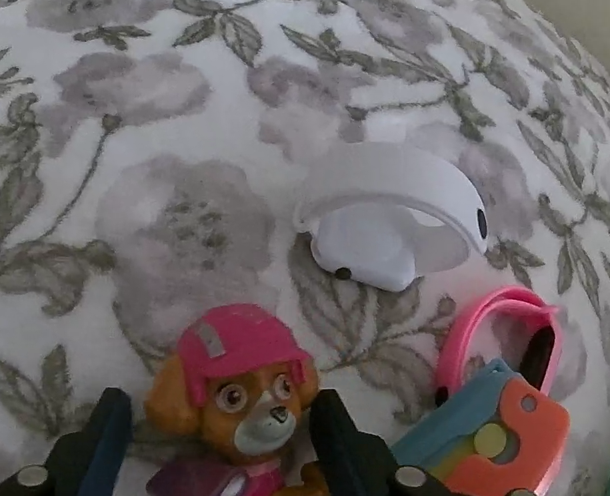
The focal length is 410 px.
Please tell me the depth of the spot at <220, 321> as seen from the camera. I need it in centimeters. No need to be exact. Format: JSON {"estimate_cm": 10}
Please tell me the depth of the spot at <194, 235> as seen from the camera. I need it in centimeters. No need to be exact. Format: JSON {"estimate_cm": 14}
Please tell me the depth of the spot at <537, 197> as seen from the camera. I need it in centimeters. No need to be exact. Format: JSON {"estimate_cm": 19}
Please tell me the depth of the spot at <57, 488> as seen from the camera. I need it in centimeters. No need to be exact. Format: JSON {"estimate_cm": 6}
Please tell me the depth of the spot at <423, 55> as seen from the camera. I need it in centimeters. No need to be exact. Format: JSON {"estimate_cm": 21}
